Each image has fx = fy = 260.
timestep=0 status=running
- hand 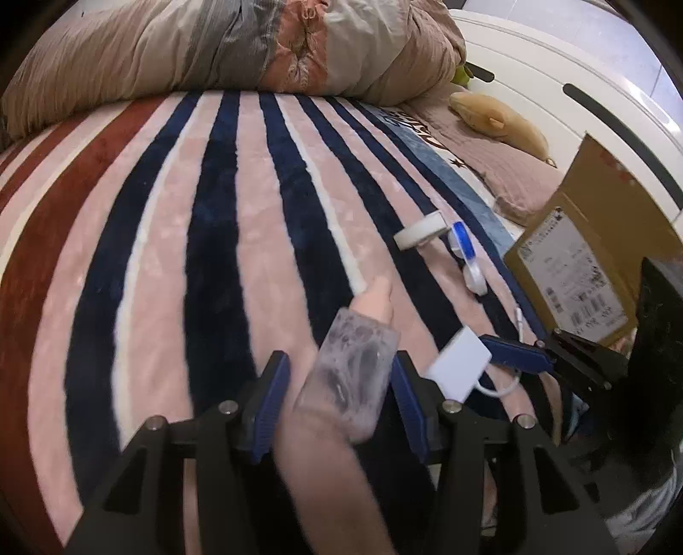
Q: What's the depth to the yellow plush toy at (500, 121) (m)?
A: About 0.363 m.
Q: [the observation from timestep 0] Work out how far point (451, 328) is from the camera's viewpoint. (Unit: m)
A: About 0.166 m.
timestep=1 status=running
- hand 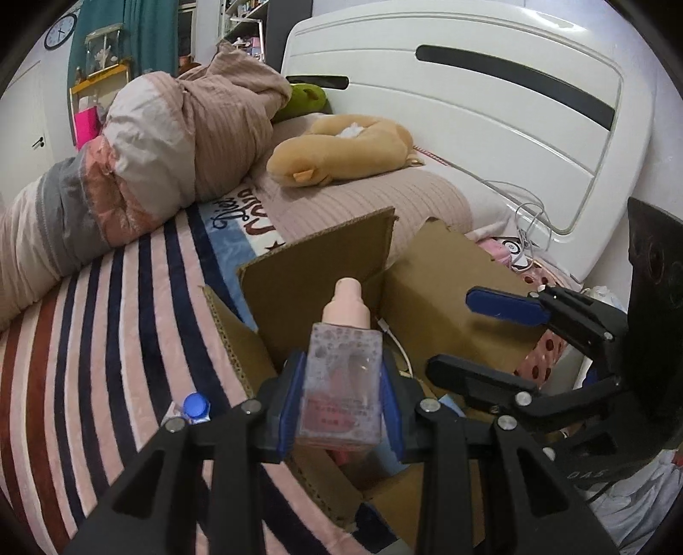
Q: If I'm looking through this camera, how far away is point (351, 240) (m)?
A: About 0.193 m.
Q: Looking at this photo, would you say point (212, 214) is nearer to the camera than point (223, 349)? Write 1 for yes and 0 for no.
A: 0
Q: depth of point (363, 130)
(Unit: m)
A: About 0.495 m.
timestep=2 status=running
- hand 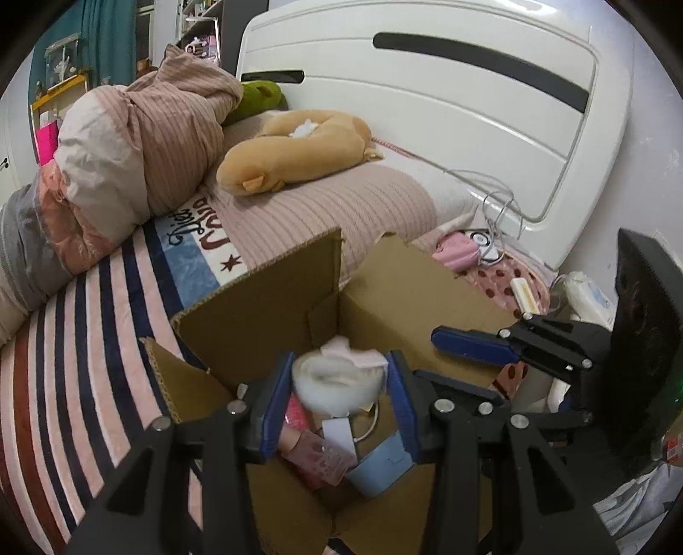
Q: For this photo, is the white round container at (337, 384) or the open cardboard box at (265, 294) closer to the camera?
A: The white round container.
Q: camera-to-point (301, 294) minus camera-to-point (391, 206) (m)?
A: About -0.164 m.
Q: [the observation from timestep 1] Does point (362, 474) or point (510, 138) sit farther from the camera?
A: Point (510, 138).
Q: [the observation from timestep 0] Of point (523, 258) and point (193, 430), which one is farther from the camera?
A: Point (523, 258).
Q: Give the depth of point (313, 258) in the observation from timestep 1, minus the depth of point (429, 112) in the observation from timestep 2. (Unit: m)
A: -0.285 m.
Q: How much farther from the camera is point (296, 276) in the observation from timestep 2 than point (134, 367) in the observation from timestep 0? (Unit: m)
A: 0.091 m.
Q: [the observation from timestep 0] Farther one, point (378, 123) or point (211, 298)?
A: Point (378, 123).
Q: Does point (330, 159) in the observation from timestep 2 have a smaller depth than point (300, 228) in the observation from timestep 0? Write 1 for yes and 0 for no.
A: 0
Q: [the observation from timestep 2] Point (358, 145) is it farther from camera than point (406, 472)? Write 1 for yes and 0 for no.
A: 1
